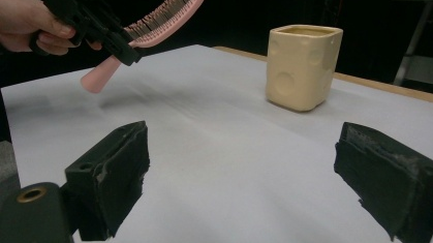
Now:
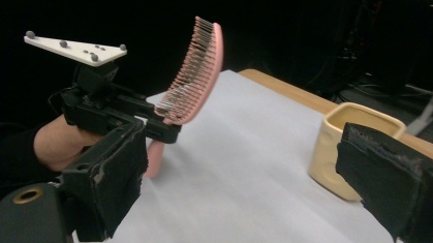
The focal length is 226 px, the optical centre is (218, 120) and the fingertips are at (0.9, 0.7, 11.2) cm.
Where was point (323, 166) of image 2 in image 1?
[277, 80]
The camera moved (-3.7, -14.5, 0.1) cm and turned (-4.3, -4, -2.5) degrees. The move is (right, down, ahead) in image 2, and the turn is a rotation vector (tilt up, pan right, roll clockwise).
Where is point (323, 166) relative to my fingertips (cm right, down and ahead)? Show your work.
In image 1: (277, 80)
Lens distortion: small
Corrected for the turn = (277, 80) rotated by (4.3, 4, 2.5) degrees = (297, 64)
Parallax in y = 64 - 166 = -102 px
Pixels from centre = 64 - 120 = -56 px
Depth = (focal length * move down - pixels from centre * move ahead) / parallax = (226 * (-14.5) - (-56) * 0.1) / (-102) = (-3277 - (-5.6)) / (-102) = -3271.4 / (-102) = 32.1 cm
Right of the camera ~ 15.1 cm
Down from the camera ~ 6.6 cm
Offset = (right, down, depth) - fingertips = (15.1, 6.6, 32.1) - (0.9, 0.7, 11.2) = (14.2, 5.9, 20.9) cm
Would closing now pinch that exact spot? no
